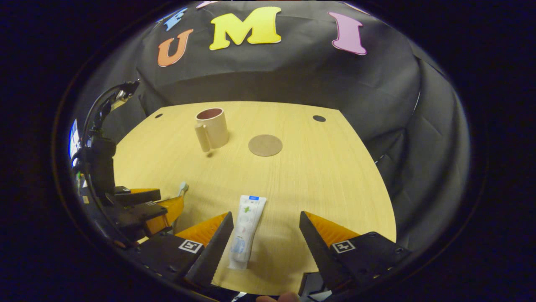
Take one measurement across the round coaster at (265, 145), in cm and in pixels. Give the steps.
True size ≈ 8.9 cm
Edge pixels: (248, 145), (282, 145)
Size in the image = 282 − 248 = 34 px
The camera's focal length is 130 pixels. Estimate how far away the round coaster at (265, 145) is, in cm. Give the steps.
Depth = focal length × true size ÷ size in the image = 130 × 8.9 ÷ 34 = 34.0 cm
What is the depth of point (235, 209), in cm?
21.9
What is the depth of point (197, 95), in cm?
57.9
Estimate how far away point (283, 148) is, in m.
0.35
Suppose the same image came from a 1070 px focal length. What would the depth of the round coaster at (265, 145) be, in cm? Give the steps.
Depth = focal length × true size ÷ size in the image = 1070 × 8.9 ÷ 34 = 280.1 cm
